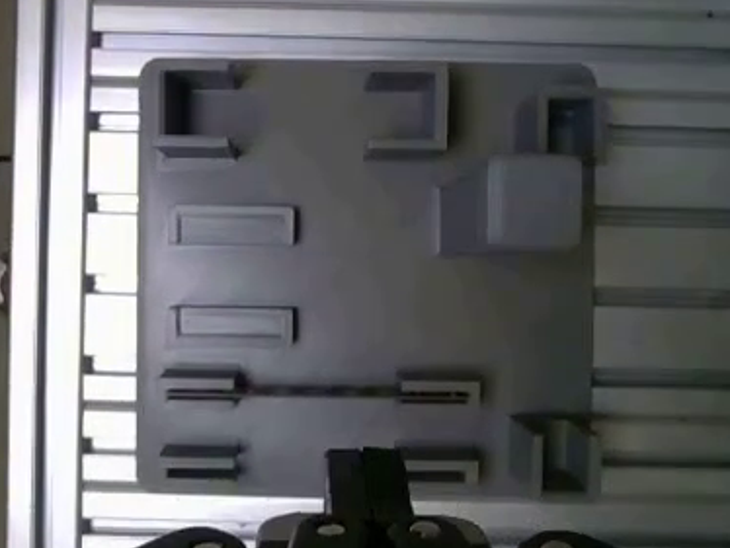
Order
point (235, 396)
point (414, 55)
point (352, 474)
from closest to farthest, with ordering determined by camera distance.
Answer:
point (352, 474), point (235, 396), point (414, 55)

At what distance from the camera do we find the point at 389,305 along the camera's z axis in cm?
36.6

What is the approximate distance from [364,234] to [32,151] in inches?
6.49

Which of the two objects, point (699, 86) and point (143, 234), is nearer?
point (143, 234)

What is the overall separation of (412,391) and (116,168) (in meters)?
0.176

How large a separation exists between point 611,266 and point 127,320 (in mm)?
235

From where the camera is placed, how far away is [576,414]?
377mm

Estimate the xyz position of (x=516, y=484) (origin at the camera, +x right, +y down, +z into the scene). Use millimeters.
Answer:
(72, 101, 375)

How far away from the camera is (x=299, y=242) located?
362 mm

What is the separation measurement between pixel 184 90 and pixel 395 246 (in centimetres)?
12.2

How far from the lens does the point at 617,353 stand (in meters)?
0.383

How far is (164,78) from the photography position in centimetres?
32.5

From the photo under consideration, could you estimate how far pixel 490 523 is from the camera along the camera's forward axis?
380 millimetres

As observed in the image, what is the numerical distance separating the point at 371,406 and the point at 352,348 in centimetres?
2.9

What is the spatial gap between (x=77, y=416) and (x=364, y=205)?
0.172m

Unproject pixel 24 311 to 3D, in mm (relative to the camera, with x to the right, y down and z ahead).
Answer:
(-165, 18, 360)

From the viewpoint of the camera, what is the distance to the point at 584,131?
0.343 metres

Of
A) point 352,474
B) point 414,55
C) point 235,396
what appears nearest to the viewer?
point 352,474

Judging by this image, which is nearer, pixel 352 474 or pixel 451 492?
pixel 352 474

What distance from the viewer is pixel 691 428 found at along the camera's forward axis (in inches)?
15.22

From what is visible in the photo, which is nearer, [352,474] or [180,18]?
[352,474]

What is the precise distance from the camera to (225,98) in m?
0.360

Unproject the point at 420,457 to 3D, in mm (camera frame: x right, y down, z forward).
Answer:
(25, 84, 356)
